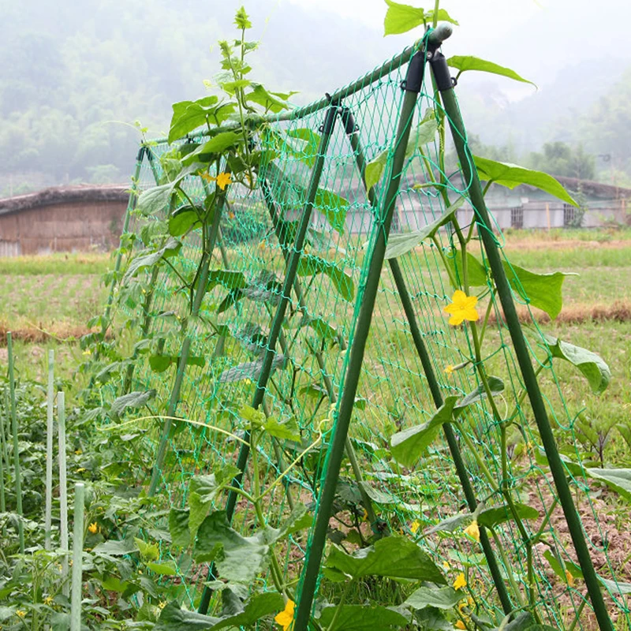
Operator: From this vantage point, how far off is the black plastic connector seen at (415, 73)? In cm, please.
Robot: 266 cm
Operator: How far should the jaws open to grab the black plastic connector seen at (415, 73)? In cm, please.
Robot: 3 cm
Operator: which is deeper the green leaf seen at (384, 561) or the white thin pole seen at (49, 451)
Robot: the white thin pole
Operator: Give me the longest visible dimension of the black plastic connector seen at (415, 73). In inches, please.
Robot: 4 in
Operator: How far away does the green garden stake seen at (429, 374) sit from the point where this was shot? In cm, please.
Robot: 316 cm
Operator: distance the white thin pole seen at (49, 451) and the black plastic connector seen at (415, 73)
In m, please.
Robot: 1.52 m
